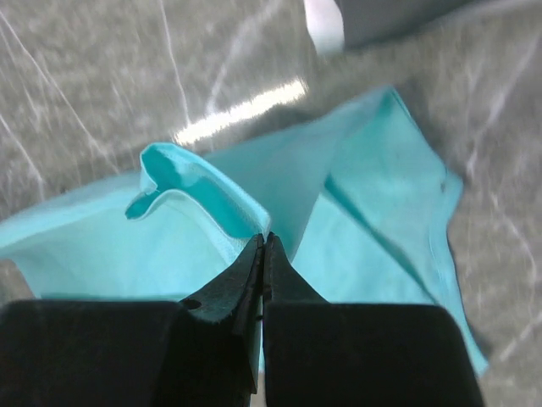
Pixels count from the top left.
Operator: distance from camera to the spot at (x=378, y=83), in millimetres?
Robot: 247 mm
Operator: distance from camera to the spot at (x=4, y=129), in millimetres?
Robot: 395 mm
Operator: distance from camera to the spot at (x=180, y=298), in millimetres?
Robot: 402 mm
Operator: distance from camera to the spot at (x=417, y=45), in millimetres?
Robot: 230 mm
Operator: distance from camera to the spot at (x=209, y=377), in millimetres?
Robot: 50 mm
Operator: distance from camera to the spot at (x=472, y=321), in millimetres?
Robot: 291 mm
